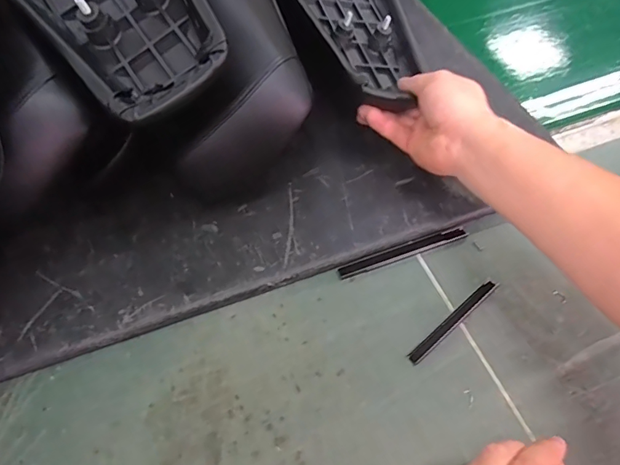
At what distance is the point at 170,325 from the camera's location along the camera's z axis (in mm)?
420

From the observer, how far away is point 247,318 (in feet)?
1.403

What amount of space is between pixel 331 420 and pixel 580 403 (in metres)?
0.202

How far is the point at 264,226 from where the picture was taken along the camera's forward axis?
18.28 inches

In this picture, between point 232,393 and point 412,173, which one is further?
point 412,173

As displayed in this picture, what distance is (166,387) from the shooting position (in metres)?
0.396

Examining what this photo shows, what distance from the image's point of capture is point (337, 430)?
0.366 meters

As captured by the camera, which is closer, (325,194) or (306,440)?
(306,440)

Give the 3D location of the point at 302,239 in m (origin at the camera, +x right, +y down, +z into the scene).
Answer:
(-0.008, 0.007, 0.453)

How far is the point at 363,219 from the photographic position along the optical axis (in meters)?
0.462

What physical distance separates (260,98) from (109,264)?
0.722ft

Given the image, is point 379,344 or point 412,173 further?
point 412,173

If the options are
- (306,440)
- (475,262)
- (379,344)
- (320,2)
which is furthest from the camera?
(320,2)

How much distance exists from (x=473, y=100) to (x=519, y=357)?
0.230m

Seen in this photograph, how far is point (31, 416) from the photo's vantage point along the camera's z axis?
0.388 m

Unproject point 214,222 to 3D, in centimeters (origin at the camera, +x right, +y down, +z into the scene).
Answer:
(-9.9, -1.0, 47.0)

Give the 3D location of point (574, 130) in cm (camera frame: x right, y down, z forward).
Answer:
(31.8, -12.3, 54.9)

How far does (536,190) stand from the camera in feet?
1.172

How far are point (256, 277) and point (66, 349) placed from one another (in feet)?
0.586

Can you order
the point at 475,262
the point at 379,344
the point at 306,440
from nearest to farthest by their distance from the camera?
the point at 306,440, the point at 379,344, the point at 475,262

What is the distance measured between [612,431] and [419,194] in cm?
25.9

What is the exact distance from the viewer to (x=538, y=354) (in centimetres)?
39.3
